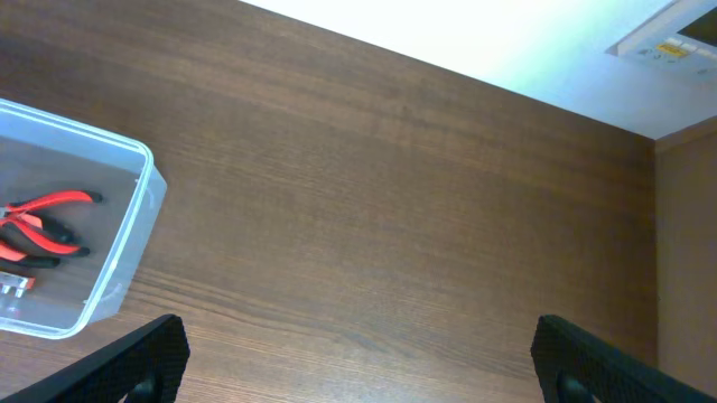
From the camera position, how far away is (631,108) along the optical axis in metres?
0.569

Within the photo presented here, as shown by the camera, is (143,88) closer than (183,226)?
No

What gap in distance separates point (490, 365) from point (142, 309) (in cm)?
43.1

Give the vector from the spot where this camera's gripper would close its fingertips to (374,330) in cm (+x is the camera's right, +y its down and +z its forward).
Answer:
(2.5, 12.8, 35.8)

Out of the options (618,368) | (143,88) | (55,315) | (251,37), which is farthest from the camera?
(251,37)

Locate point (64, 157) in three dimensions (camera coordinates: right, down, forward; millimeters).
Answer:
(-341, -51, 422)

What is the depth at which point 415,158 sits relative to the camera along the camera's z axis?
52.2 cm

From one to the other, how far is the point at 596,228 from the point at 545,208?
0.308 ft

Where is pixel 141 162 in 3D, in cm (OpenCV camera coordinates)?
(-22.6, -4.0, 38.3)

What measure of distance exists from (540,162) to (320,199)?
0.352m

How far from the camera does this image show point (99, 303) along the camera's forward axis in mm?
324

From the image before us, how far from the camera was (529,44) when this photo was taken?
0.491 metres

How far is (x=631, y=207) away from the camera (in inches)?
23.06

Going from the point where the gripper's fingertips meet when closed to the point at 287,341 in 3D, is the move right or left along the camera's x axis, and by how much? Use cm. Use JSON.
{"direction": "left", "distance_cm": 8.0}

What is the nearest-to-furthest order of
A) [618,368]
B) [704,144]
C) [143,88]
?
[618,368] → [143,88] → [704,144]

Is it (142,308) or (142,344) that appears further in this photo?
(142,308)

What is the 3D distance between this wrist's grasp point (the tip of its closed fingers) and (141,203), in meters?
0.328

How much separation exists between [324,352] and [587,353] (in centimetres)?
40.0

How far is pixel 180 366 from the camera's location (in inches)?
3.65

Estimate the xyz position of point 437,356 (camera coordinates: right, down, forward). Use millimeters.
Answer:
(105, 199, 461)

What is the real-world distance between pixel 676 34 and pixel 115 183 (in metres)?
0.674

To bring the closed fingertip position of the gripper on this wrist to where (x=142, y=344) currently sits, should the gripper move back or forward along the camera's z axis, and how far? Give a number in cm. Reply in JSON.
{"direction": "back", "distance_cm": 1.8}

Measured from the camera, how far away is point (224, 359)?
0.410 m

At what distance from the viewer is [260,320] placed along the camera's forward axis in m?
0.427

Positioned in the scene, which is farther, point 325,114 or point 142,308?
point 325,114

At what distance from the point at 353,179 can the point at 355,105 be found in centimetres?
11.1

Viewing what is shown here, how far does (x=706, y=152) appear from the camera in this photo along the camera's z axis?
55.0cm
